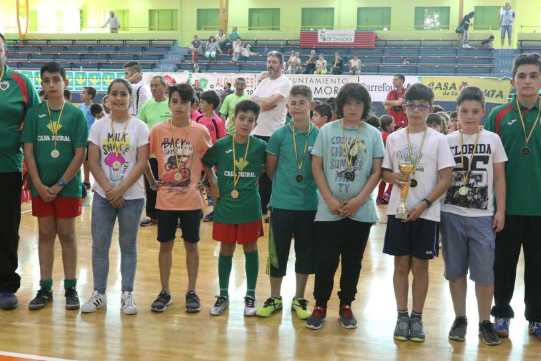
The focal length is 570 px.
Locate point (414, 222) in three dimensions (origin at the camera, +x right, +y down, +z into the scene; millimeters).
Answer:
(824, 242, 3303)

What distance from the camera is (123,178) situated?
3644 mm

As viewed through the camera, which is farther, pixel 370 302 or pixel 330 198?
pixel 370 302

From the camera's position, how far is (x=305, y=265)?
3.66 metres

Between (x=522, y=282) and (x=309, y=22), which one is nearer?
(x=522, y=282)

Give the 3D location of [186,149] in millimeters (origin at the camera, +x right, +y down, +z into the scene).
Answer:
(-547, -201, 3707)

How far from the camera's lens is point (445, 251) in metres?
3.41

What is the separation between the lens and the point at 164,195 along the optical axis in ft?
12.1

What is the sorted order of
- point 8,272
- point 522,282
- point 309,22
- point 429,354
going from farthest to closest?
point 309,22 → point 522,282 → point 8,272 → point 429,354

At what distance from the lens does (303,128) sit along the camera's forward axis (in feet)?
11.9

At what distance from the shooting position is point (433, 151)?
325 centimetres

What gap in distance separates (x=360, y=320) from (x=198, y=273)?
1.47 m

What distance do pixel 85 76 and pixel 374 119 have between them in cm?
1305

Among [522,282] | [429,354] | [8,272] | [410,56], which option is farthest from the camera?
[410,56]

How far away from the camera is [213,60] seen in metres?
22.3

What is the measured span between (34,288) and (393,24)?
80.7 ft

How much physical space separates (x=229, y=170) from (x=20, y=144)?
139 centimetres

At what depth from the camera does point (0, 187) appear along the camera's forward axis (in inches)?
144

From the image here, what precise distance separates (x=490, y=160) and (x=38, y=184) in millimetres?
2747

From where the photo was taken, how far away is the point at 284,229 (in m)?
3.60

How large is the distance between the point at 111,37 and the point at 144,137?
2547cm

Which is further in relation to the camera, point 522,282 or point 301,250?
point 522,282

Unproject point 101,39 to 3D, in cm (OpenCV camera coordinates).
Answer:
(-781, -652, 2622)
